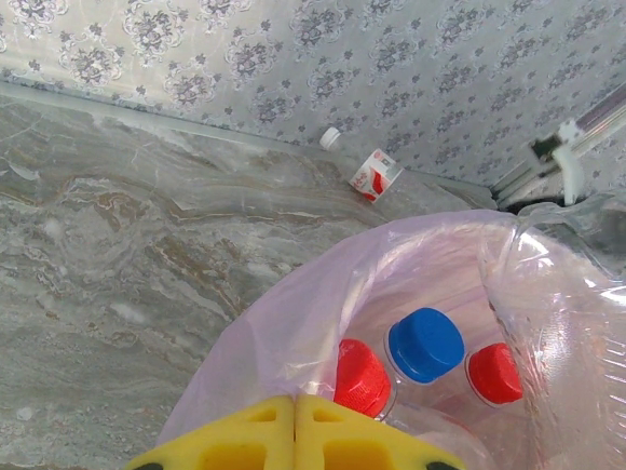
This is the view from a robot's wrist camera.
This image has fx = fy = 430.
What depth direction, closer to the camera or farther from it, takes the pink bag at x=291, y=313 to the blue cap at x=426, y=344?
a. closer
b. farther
b. farther
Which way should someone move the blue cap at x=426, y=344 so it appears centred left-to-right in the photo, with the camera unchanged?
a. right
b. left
b. left
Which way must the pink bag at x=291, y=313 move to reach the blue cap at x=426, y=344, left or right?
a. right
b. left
a. right
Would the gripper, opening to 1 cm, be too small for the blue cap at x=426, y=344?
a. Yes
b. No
a. Yes
